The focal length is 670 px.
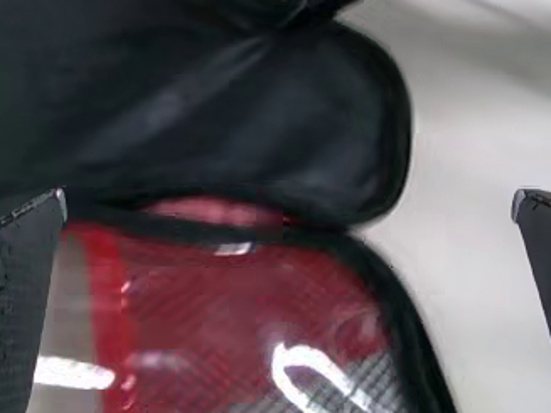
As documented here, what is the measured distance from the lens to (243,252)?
0.830 ft

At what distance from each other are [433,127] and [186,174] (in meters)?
0.124

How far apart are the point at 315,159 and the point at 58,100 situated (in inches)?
4.27

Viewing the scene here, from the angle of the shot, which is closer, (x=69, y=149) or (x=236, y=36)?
(x=69, y=149)

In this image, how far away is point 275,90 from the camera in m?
0.293

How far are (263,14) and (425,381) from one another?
6.92 inches

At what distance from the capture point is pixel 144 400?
0.217 metres

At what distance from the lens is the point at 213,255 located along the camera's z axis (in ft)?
0.818

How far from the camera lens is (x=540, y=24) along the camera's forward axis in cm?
37.6

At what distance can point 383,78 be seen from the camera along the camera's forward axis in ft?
1.008

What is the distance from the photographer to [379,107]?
298mm

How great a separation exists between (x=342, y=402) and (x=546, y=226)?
5.99 inches

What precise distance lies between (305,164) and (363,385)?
0.090 m

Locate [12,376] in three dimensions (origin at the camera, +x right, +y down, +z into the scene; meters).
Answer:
(-0.032, 0.021, 0.080)

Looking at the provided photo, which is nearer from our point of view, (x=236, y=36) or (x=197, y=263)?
(x=197, y=263)

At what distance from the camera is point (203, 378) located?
225 millimetres

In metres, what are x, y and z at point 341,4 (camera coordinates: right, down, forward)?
(0.031, -0.096, 0.313)

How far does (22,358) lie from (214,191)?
177mm

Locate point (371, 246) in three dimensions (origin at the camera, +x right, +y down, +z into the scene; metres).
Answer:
(0.037, 0.015, 0.264)

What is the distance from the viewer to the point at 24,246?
0.276 ft

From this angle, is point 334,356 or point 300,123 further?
point 300,123
